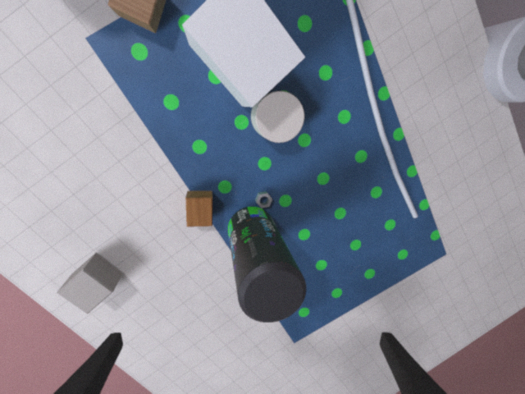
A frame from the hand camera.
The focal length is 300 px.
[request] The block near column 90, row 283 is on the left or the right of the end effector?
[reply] left
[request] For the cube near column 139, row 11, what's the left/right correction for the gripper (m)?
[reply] left 0.091
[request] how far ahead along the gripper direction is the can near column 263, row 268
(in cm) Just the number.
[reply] 9.3
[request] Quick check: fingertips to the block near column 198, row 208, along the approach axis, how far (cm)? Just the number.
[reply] 19.0
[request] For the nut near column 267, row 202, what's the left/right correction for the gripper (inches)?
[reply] right 0.5
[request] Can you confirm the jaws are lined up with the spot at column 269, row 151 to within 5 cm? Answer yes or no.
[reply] yes
